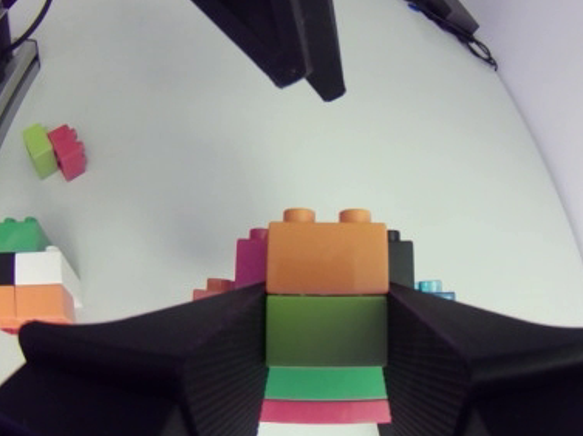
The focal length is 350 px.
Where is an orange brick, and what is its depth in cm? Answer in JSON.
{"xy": [325, 257], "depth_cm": 9.2}
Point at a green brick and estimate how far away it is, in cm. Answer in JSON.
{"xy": [325, 330], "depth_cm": 8.8}
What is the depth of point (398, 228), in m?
0.366
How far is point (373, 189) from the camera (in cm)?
37.8
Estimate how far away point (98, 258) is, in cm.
21.4
